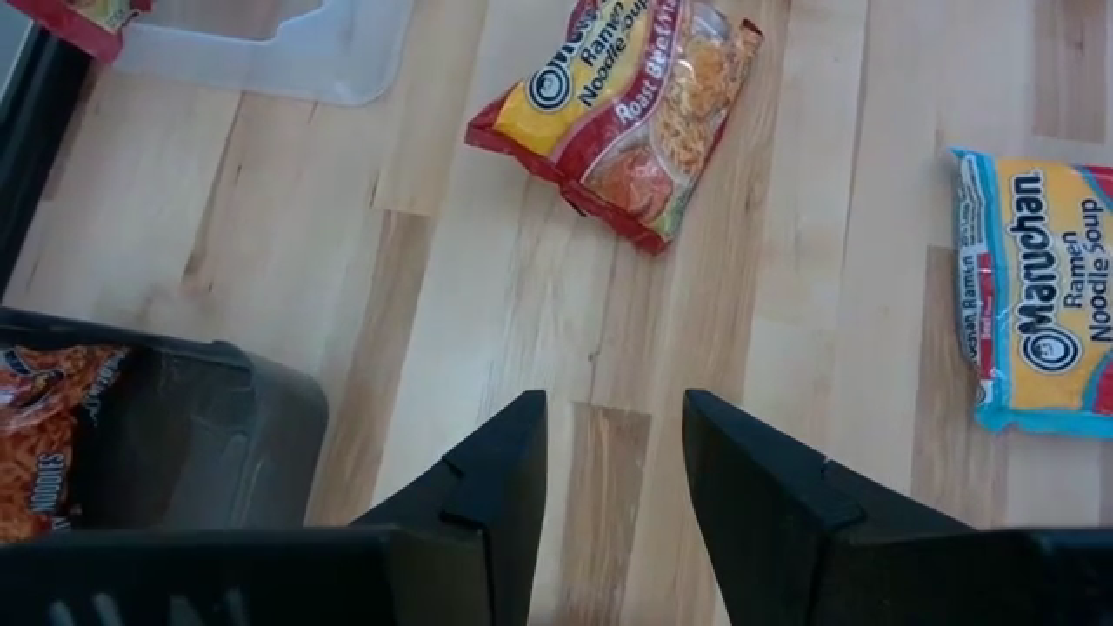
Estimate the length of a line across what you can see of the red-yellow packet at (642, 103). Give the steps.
Physical span ≈ 9.9 cm
Opposite edges: (555, 52), (716, 146)
Span in pixels = √((716 − 555)² + (146 − 52)²) = 186 px
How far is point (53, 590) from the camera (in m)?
0.036
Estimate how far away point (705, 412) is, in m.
0.094
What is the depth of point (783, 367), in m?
0.288
